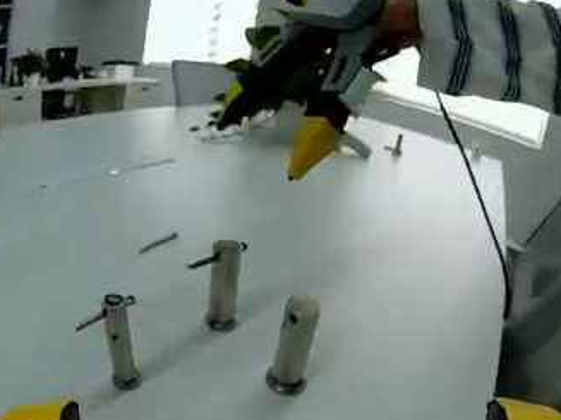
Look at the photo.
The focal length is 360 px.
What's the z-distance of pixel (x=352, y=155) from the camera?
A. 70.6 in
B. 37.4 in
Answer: B
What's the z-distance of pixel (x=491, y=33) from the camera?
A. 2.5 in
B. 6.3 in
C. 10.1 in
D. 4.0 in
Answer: C
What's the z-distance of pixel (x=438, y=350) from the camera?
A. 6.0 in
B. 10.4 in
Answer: B
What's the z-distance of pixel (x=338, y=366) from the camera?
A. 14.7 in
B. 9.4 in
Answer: B
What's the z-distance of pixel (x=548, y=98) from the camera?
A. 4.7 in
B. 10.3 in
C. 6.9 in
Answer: B
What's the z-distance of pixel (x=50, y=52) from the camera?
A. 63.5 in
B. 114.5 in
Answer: B
